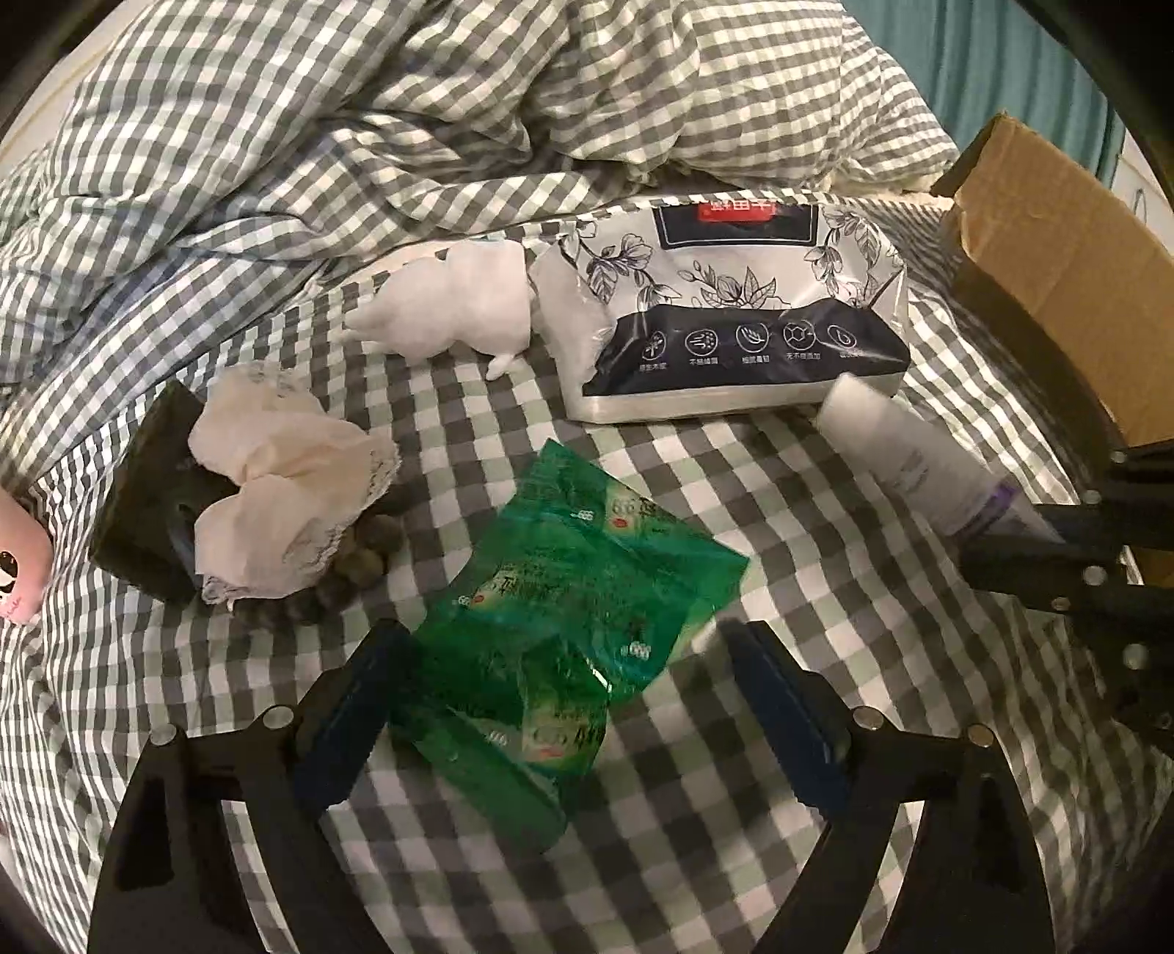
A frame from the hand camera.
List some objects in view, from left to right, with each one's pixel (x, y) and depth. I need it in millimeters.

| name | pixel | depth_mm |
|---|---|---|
| crumpled white tissue | [304, 474] | 107 |
| crumpled white tissue | [478, 296] | 144 |
| green plastic wrapper | [582, 589] | 100 |
| white tissue pack | [668, 312] | 128 |

